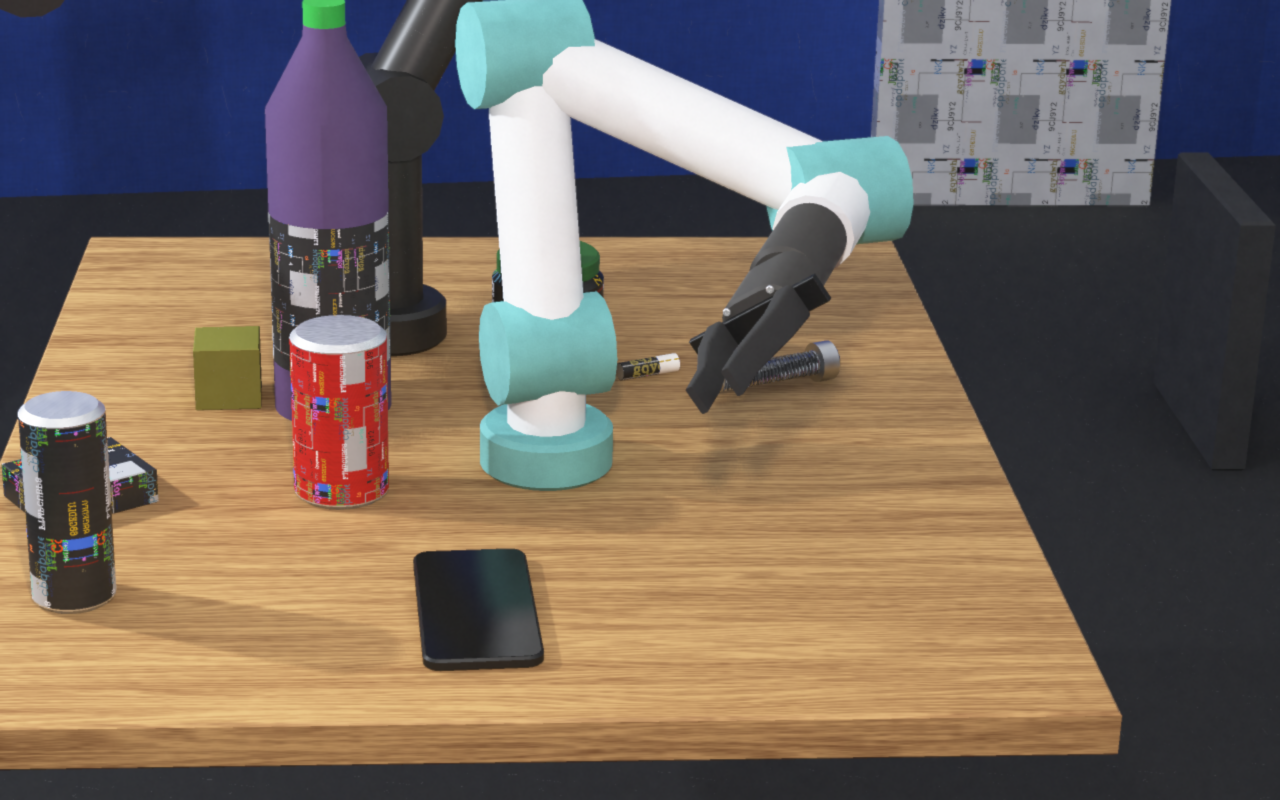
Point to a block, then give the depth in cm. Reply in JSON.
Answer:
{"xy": [227, 368], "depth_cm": 191.4}

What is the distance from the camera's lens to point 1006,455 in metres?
3.497

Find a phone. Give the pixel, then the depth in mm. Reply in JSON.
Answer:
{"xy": [476, 610], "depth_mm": 1615}

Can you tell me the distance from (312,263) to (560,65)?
24.6 centimetres

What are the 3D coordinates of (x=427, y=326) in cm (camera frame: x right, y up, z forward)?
(-16.9, 5.9, 203.6)

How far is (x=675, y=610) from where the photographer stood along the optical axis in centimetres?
164.0

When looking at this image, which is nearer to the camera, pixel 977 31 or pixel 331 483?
pixel 331 483

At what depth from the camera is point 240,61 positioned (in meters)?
4.414

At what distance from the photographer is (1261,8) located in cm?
472.2

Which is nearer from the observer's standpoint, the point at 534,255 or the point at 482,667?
the point at 482,667

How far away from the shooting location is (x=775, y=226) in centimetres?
171.4

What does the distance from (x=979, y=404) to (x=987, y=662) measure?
6.899ft

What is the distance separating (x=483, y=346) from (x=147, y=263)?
52.0 cm

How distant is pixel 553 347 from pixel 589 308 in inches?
1.66

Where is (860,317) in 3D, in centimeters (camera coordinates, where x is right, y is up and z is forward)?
(18.5, 6.9, 214.2)

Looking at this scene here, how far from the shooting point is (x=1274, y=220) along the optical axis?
447.7cm

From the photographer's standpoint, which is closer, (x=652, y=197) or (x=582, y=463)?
(x=582, y=463)

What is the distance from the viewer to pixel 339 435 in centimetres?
174.2

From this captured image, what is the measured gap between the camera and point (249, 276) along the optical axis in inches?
86.61
